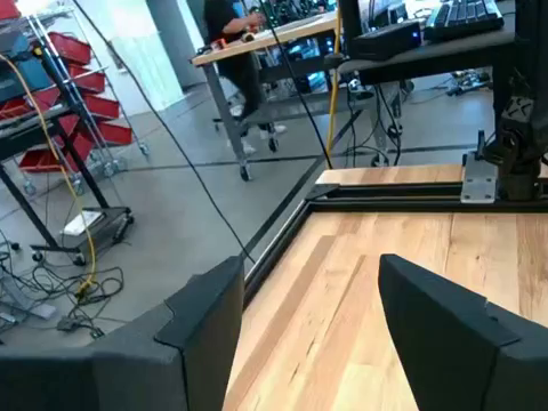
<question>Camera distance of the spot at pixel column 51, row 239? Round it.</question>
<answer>~106 in</answer>
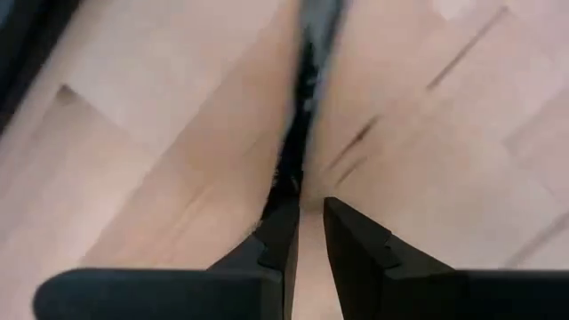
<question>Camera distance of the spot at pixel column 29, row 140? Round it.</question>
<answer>~4 in</answer>
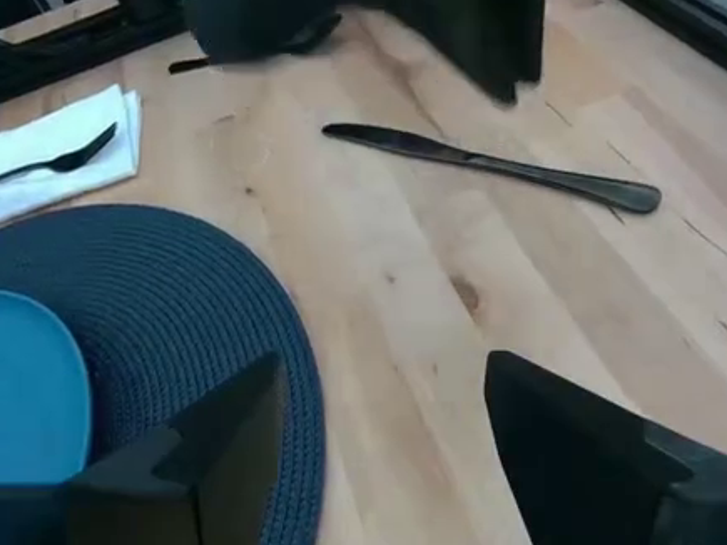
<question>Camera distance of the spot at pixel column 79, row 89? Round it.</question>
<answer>~20 in</answer>
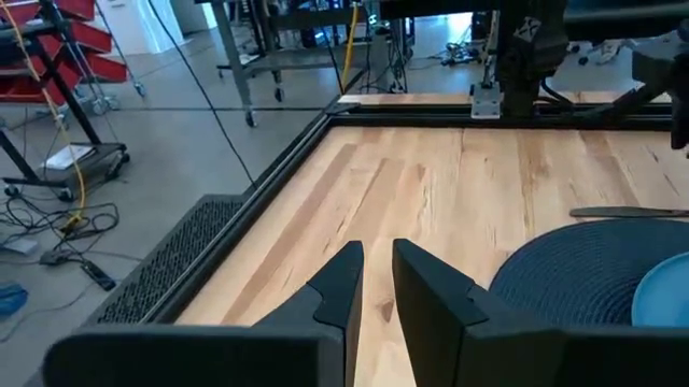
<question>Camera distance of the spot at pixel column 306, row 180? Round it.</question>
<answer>~23 in</answer>
